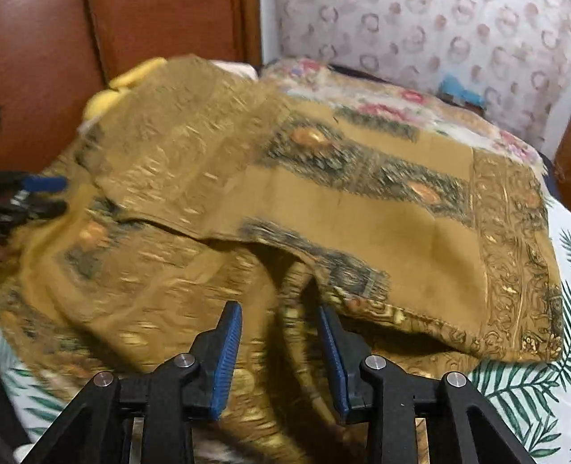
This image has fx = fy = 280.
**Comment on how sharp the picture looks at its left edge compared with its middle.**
The left edge looks noticeably blurrier than the middle.

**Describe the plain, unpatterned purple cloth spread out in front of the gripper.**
The cloth is not plain purple but golden brown, with bands of dark floral patterning.

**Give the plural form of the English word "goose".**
The plural of "goose" is "geese".

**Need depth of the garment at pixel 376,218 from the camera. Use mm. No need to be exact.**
190

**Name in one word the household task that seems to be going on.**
Folding

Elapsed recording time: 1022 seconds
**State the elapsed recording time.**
1022 seconds

